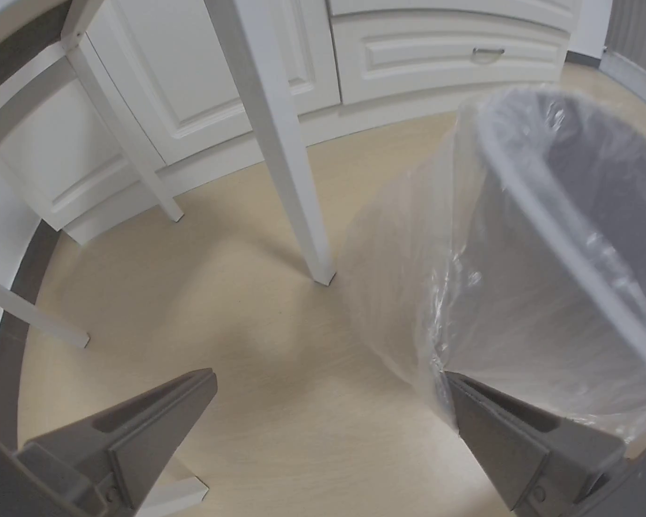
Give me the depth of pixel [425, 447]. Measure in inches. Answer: Around 8.2 in.
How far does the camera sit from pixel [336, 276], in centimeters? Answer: I'd estimate 34.4 cm.
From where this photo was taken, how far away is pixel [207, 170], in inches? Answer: 20.0 in or so.
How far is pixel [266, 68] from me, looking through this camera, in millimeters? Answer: I'd say 119 mm.
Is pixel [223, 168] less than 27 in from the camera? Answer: yes
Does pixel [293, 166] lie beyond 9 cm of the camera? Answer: yes
